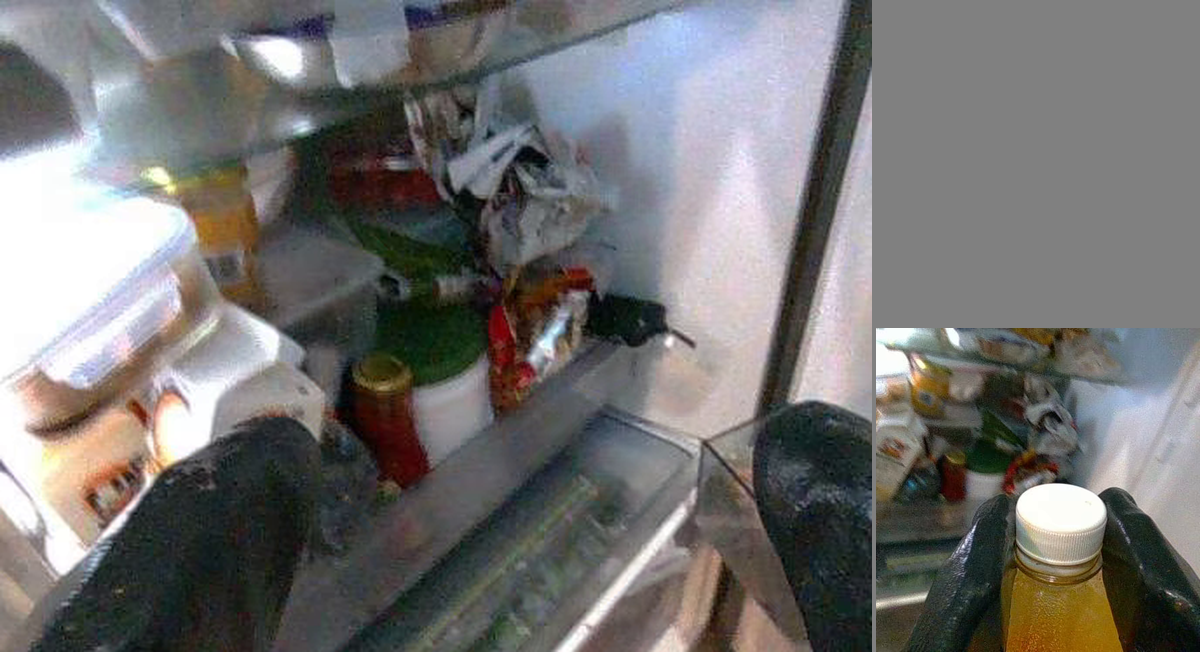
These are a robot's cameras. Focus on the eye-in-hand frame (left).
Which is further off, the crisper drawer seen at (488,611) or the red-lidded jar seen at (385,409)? crisper drawer
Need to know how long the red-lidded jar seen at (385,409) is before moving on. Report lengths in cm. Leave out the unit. 9
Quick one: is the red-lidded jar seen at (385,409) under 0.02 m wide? no
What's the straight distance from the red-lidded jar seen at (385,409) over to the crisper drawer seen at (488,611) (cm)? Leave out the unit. 19
